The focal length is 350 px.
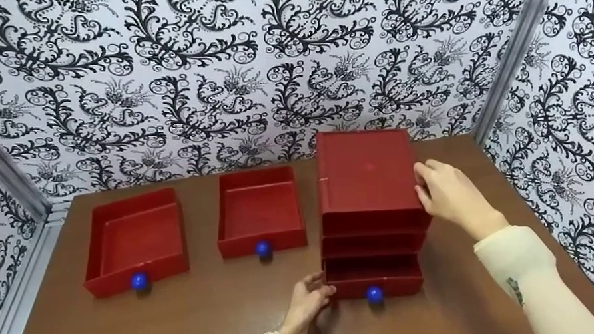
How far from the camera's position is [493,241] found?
1.446ft

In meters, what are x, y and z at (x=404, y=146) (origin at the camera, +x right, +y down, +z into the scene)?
(0.212, -0.039, 0.672)

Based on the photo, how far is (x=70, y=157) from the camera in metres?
0.830

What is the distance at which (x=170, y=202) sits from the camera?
0.811 metres

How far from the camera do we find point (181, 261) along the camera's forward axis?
73.0cm

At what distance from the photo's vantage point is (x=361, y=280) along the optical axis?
2.121ft

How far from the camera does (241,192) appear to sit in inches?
34.55

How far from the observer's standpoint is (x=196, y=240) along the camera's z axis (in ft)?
2.599

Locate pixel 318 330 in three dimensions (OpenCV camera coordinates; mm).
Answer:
(41, 303, 653)

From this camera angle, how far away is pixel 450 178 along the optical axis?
50.1 cm

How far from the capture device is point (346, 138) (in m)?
0.672

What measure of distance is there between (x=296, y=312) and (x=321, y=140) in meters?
0.309

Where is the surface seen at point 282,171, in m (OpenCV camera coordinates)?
(-0.036, 0.011, 0.873)

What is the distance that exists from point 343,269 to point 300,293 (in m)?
0.141

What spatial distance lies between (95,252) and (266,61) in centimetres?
55.8
